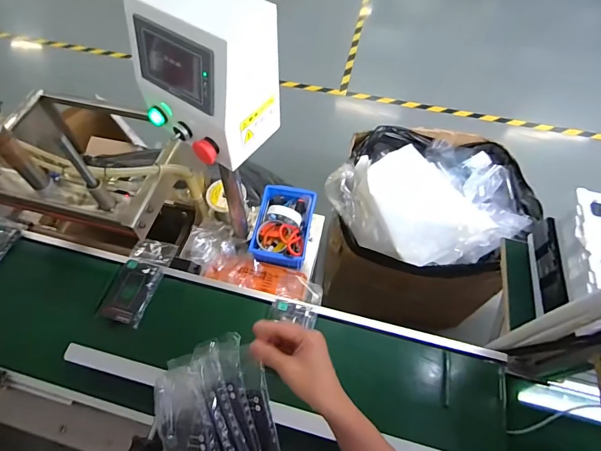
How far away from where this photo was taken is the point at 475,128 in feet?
7.22

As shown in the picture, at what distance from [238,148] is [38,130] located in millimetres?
572

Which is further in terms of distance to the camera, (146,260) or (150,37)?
(146,260)

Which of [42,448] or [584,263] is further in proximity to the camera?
[42,448]

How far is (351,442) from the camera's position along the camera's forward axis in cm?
42.9

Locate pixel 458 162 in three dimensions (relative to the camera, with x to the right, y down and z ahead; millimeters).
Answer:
(540, -216, 1317)

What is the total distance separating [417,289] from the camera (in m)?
1.42

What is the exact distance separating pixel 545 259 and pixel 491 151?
1.885ft

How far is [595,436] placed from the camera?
2.022 ft

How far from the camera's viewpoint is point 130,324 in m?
0.73

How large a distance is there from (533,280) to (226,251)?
2.387 ft

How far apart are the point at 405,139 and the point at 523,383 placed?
794 millimetres

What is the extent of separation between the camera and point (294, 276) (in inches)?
34.81

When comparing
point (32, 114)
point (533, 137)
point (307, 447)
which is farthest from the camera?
point (533, 137)

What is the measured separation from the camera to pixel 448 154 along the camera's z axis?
131.9 centimetres

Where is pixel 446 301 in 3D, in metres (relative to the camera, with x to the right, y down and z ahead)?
(0.528, 0.276, 1.399)

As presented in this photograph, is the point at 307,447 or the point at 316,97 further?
the point at 316,97

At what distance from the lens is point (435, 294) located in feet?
4.59

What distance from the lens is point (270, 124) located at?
0.59m

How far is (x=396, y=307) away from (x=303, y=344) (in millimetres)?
1126

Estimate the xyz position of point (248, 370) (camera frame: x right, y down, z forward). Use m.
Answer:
(-0.068, 0.188, 0.482)

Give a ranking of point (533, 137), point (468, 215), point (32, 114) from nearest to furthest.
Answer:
point (32, 114), point (468, 215), point (533, 137)

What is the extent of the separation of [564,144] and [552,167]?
4.86 inches
